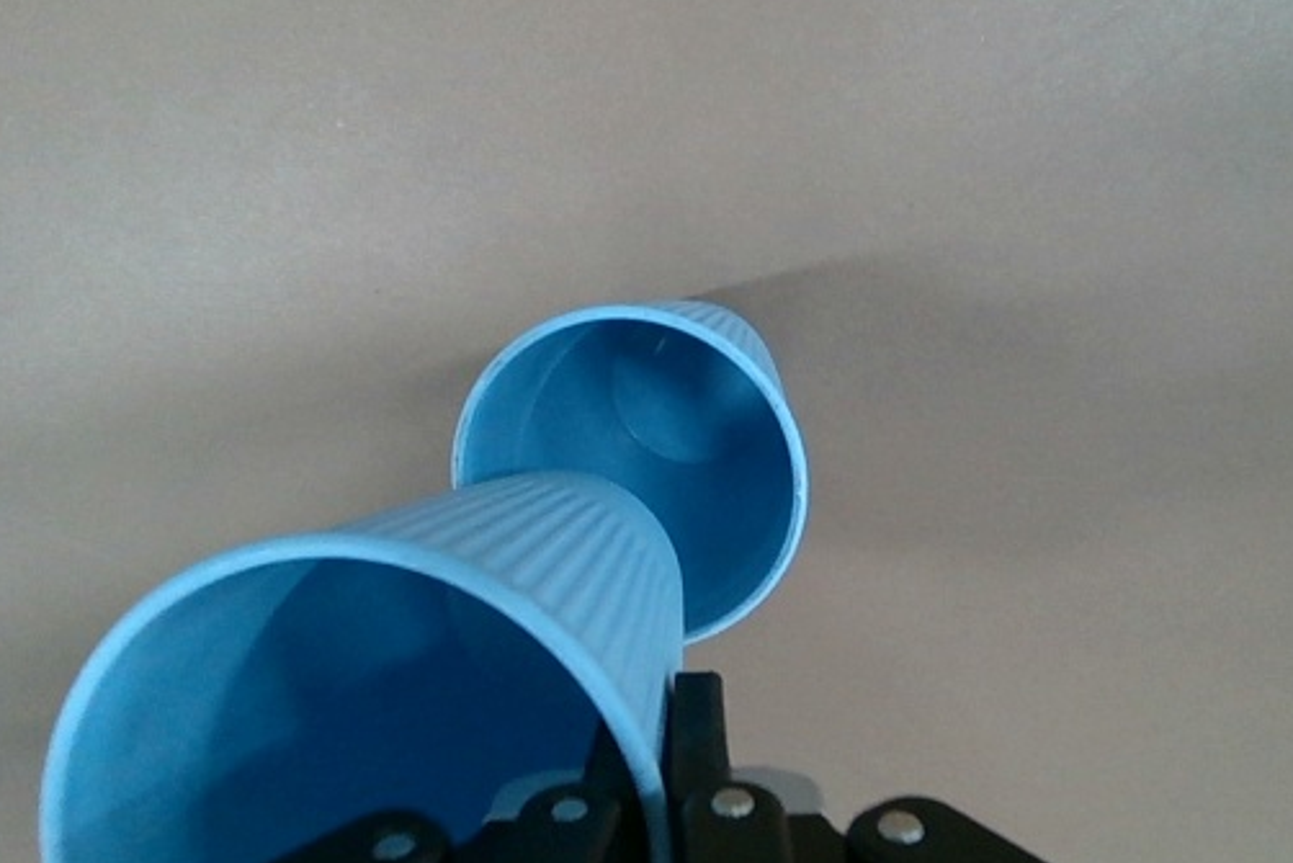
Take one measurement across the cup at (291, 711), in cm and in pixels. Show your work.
Real span ≈ 8.1 cm
Edges: (65, 704), (663, 723)
Span in pixels = √((663 - 65)² + (723 - 704)²) = 598 px
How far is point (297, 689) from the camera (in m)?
0.176
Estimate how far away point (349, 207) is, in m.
0.332
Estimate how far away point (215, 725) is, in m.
0.158
